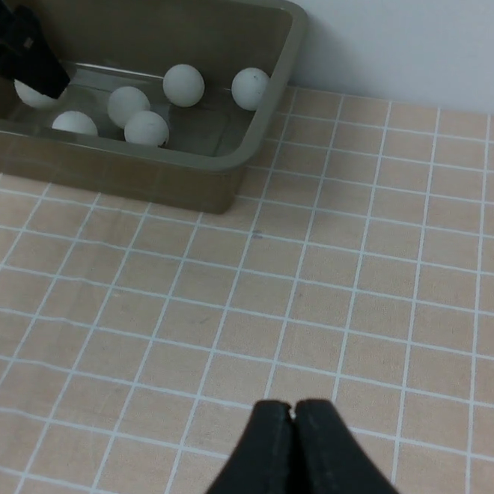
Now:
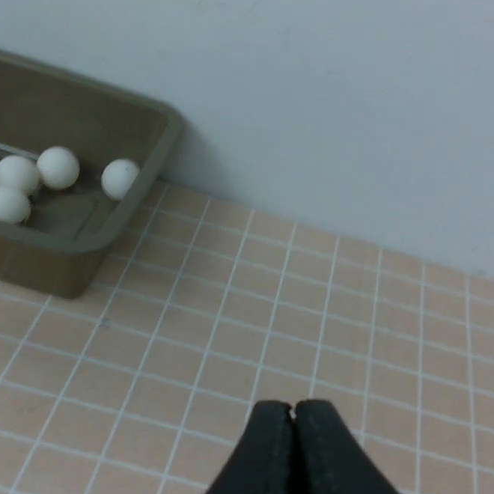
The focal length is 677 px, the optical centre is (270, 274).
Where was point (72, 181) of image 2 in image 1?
[199, 96]
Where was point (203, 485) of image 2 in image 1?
[378, 382]
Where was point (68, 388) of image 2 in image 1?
[232, 300]
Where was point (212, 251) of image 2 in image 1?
[353, 150]
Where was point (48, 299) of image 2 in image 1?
[199, 216]
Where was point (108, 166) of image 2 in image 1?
[235, 77]
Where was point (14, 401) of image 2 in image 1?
[185, 316]
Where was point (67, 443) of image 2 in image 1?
[240, 351]
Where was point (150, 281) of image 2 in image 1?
[295, 188]
